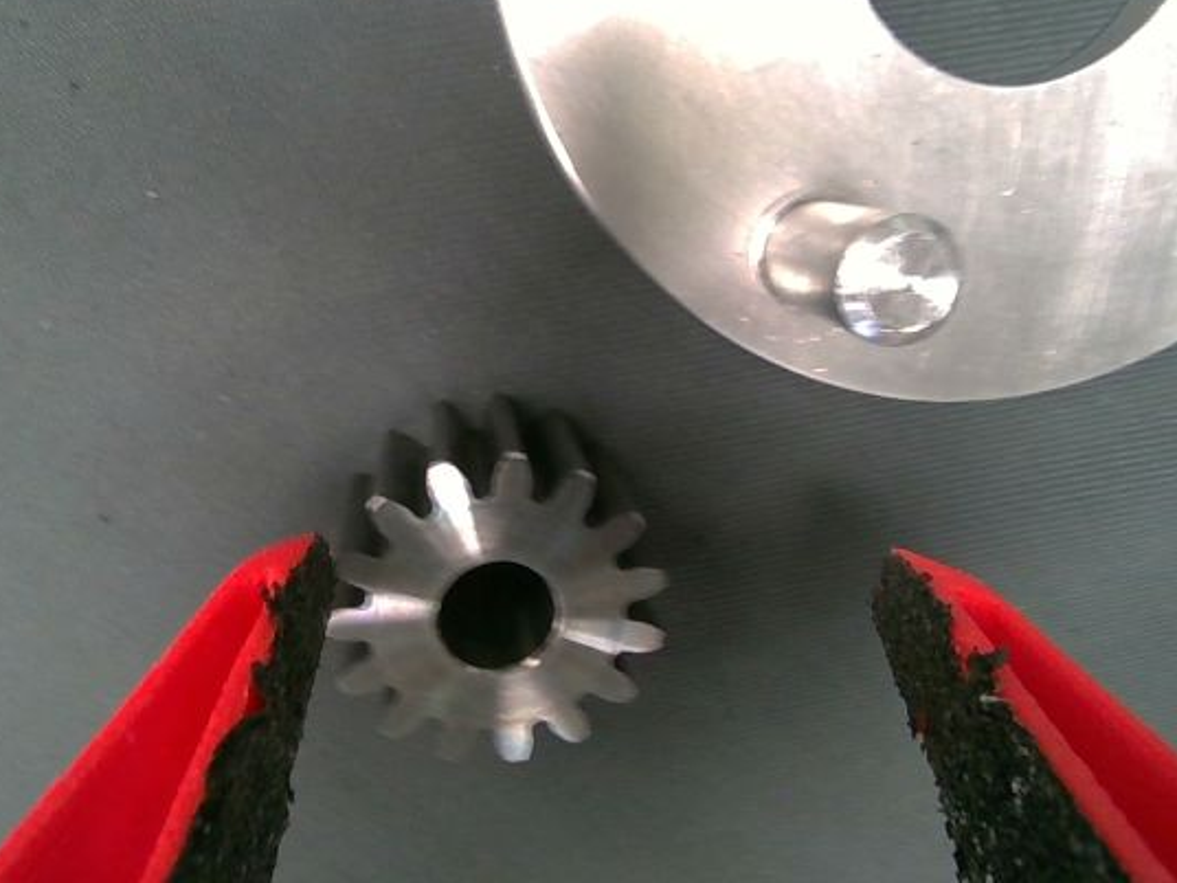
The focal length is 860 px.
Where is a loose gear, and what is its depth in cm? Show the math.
Pixel: (495, 607)
Edges: (394, 734), (596, 476)
Span in the image = √((596 - 394)² + (734 - 476)²) = 328 px
Real span ≈ 4.1 cm
Distance from the camera = focal length · real span / span in the image = 860 · 4.1 / 328 = 10.7 cm
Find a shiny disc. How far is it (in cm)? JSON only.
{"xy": [688, 91], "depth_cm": 10.2}
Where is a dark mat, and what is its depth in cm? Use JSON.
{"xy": [71, 159], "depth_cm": 10.2}
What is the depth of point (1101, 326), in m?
0.12
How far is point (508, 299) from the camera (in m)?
0.11
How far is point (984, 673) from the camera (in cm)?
7.6
